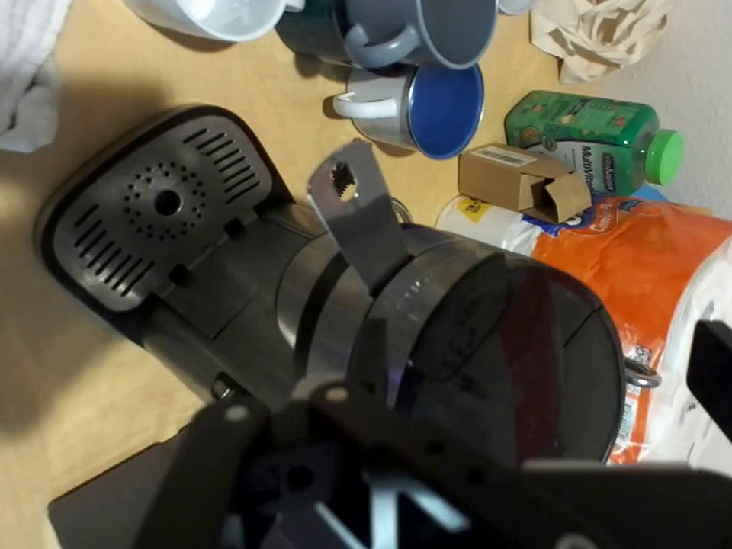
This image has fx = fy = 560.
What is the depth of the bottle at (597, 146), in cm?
63.5
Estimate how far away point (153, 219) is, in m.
0.387
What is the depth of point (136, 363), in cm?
43.4
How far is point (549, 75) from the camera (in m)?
0.724
